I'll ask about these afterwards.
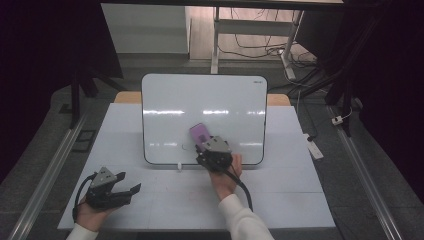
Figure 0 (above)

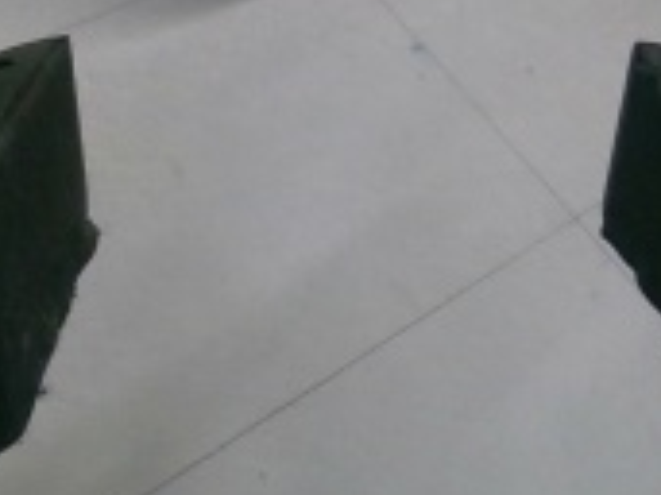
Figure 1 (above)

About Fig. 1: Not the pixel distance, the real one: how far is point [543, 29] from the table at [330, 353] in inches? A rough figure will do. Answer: Approximately 4 inches.
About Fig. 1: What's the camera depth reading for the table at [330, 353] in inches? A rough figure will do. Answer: Approximately 6 inches.
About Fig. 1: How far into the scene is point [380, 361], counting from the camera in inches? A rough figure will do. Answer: Approximately 6 inches.
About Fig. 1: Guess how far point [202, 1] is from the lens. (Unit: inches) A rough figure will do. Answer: Approximately 7 inches.
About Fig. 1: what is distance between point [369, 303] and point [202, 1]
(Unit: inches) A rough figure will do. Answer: Approximately 3 inches.
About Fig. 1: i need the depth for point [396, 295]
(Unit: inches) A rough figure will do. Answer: Approximately 6 inches.
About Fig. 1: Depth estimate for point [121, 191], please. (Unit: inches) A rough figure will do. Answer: Approximately 6 inches.
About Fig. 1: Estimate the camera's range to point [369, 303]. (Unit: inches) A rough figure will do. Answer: Approximately 6 inches.
